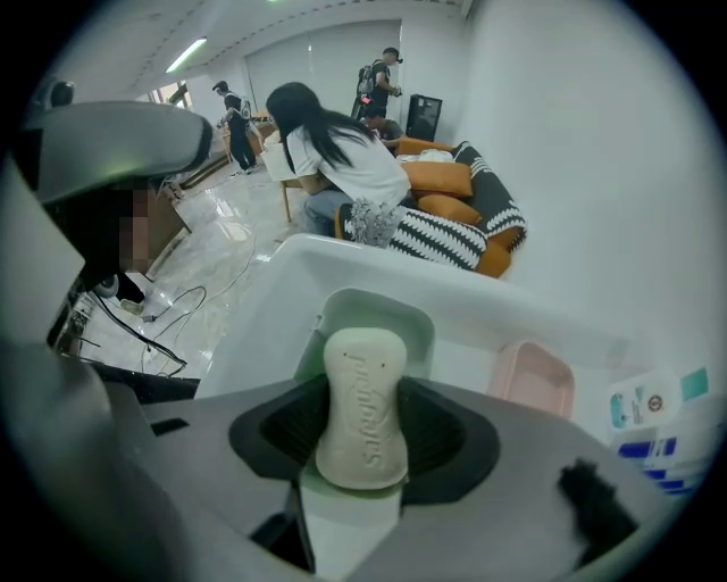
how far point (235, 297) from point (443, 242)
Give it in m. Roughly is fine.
about 1.35 m

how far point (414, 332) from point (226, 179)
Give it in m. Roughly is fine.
about 4.23 m

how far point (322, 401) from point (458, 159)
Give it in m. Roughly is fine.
about 1.75 m

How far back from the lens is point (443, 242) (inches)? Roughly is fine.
about 20 in

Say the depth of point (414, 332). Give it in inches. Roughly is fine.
about 4 in

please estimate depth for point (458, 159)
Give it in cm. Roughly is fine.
about 113 cm

